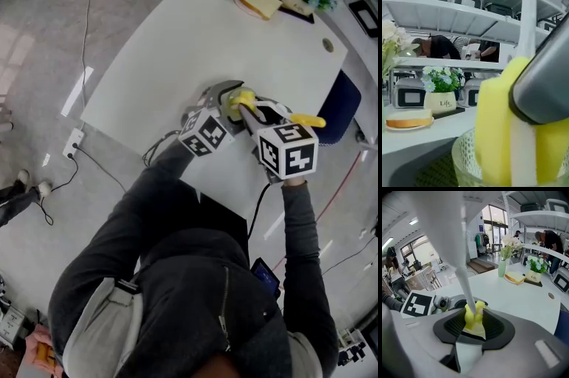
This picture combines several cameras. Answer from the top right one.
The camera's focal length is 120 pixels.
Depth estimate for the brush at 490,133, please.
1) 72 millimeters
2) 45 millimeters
1
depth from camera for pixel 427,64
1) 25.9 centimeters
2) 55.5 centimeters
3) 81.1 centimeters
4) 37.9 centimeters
3
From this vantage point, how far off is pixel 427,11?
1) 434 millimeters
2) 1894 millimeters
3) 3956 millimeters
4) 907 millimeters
4
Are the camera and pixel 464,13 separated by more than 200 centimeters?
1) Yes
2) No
2
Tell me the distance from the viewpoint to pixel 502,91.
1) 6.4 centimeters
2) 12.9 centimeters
1
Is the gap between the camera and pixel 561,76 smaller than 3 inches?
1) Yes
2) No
1
